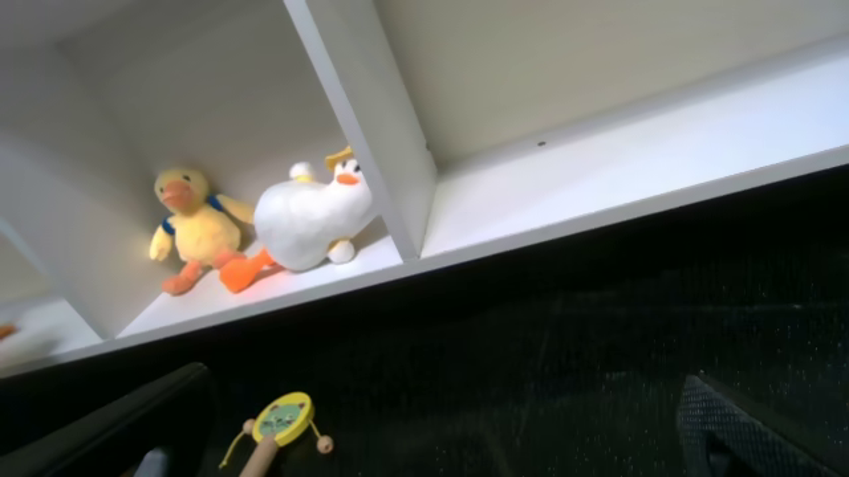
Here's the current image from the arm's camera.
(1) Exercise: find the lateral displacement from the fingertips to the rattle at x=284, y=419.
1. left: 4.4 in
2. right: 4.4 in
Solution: 1.
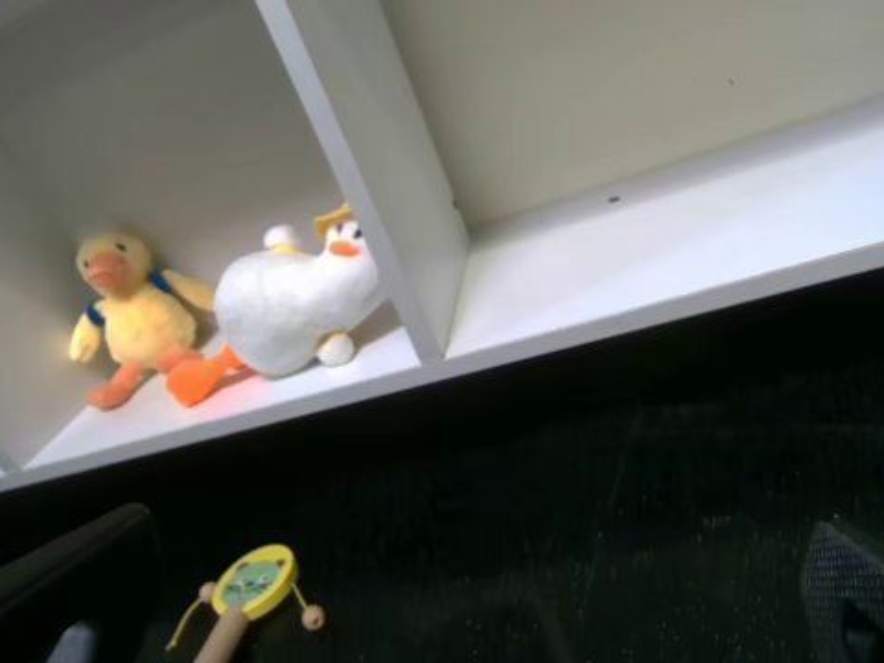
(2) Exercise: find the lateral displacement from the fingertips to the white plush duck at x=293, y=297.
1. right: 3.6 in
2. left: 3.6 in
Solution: 2.
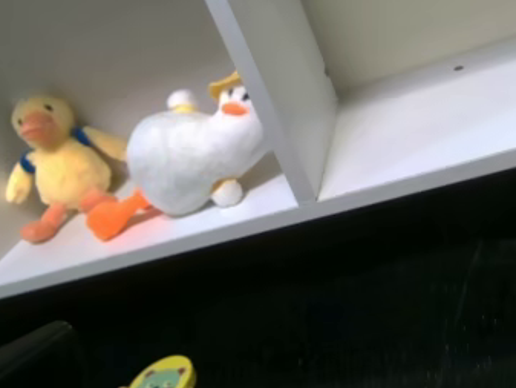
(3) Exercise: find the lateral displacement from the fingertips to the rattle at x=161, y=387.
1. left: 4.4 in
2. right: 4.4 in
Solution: 1.
